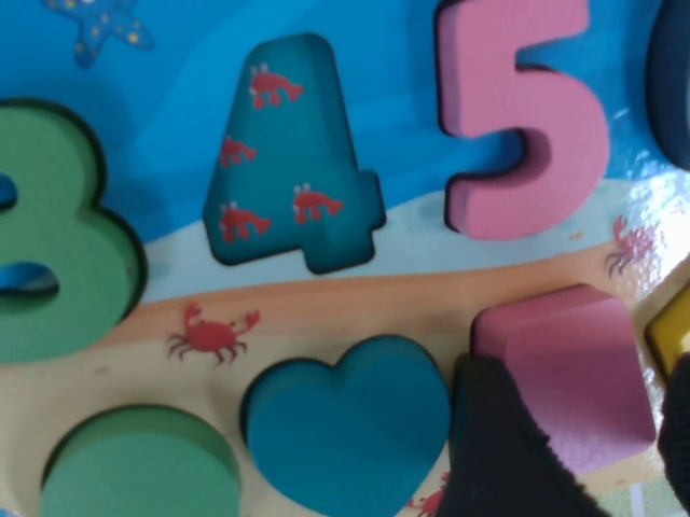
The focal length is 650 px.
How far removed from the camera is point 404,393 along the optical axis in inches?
4.58

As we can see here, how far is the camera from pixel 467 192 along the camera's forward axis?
0.361ft

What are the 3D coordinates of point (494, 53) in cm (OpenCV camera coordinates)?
(2.3, -3.3, 10.4)

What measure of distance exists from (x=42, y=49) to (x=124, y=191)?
0.024 meters

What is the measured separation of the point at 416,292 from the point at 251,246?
0.101 ft

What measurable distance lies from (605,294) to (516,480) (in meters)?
0.059

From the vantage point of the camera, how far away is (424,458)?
0.120m

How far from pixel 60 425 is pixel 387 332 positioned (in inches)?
2.36

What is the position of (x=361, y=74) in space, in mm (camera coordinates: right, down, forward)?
(2, -31, 108)

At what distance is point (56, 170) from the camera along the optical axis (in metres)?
0.100

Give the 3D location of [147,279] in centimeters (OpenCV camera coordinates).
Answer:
(-3.4, 0.2, 11.1)

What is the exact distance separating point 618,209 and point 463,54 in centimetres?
4.3

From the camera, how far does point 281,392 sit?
0.113 metres

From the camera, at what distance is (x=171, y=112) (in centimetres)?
10.6

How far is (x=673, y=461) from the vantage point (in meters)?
0.118

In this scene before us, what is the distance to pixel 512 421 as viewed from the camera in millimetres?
87

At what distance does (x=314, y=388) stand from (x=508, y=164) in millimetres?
52

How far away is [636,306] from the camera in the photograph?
126 mm
